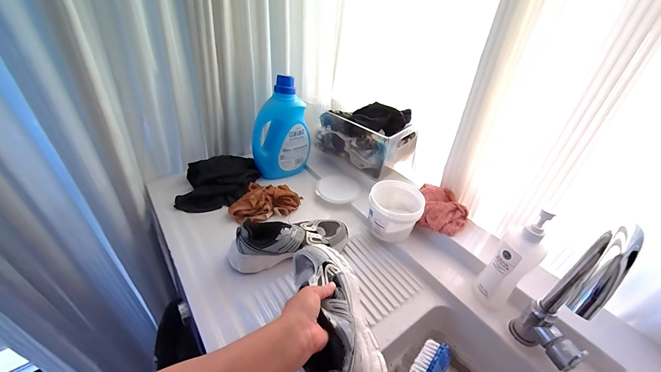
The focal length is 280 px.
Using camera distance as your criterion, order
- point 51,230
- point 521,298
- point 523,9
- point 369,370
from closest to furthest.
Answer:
point 369,370, point 523,9, point 521,298, point 51,230

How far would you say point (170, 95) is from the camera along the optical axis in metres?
0.669

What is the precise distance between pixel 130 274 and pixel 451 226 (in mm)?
881

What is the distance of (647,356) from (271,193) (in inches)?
30.01

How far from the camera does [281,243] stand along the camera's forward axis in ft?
1.814

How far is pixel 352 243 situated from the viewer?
0.665 m

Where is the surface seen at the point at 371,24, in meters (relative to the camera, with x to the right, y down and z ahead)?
(0.122, -0.476, 0.835)

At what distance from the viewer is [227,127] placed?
0.794m

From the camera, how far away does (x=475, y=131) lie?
23.32 inches

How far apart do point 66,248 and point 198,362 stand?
640mm

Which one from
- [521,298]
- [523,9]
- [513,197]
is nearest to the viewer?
[523,9]

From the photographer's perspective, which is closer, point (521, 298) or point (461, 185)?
point (521, 298)

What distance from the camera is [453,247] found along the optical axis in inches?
25.05

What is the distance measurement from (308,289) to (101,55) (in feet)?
1.937

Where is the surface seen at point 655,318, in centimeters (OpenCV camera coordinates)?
(53.7, 21.9, 46.8)

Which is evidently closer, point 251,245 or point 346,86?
point 251,245

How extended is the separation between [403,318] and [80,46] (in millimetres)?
754

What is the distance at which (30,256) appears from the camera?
65.7cm

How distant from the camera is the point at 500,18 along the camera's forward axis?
47.3cm

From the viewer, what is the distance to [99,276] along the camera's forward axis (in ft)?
2.529

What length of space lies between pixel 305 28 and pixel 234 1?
8.28 inches

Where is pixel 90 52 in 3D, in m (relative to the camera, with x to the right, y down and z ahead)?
(-0.435, -0.242, 0.512)

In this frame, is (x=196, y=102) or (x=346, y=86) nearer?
(x=196, y=102)
